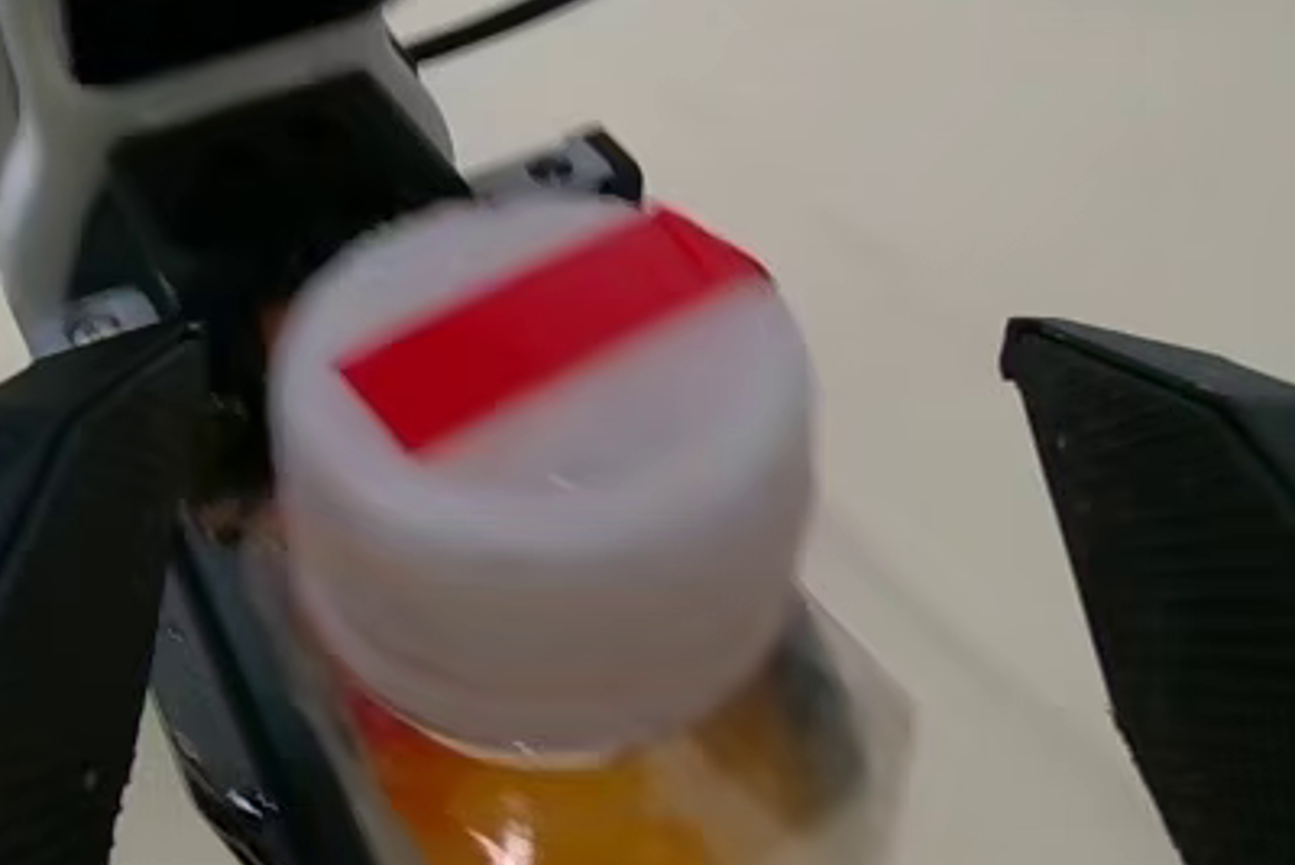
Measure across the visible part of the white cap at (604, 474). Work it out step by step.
Actual size ≈ 4.0 cm
Opposite edges: (280, 474), (810, 474)
Size in the image = 810 − 280 = 530 px
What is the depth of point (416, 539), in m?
0.090
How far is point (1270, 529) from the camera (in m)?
0.071
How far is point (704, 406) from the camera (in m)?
0.096
